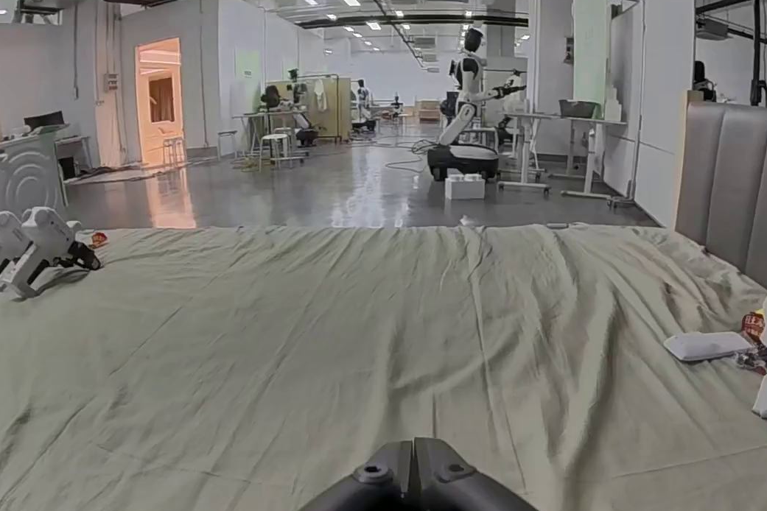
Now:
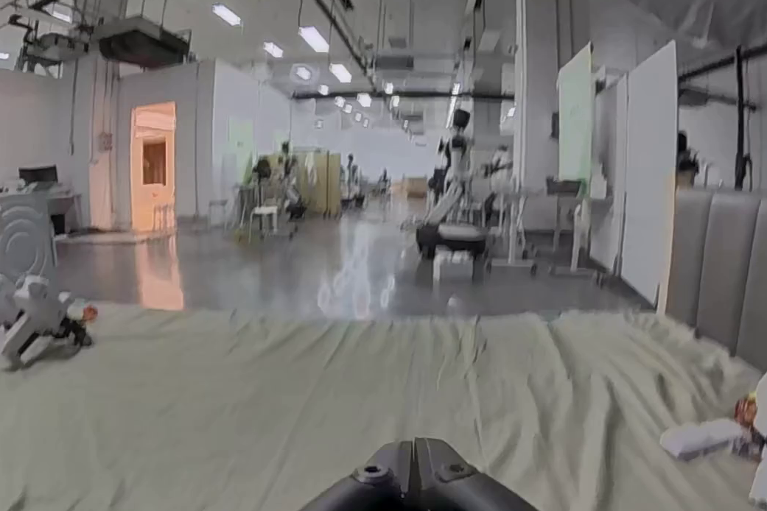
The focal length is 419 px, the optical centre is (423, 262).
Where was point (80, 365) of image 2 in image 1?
[89, 286]
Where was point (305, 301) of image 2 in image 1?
[317, 223]
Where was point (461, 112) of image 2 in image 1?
[473, 33]
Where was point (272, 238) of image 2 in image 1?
[283, 164]
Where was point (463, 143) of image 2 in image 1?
[474, 65]
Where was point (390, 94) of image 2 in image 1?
[401, 19]
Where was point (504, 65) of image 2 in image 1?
out of view
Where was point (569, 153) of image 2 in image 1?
[584, 77]
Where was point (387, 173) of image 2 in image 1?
[398, 98]
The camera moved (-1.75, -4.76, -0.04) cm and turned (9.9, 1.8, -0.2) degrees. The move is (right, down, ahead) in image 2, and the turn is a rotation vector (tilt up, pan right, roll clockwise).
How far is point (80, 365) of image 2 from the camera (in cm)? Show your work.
Same point in image 1: (89, 286)
Lens distortion: too large to triangulate
Estimated depth ≈ 64.8 cm
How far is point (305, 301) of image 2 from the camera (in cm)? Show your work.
Same point in image 1: (317, 223)
Lens distortion: small
With the camera's turn undone = (317, 223) rotated by (-9.9, -1.8, 0.2) degrees = (303, 295)
Disparity in y = 295 − 301 = -6 px, too small to triangulate
Estimated depth ≈ 302.3 cm
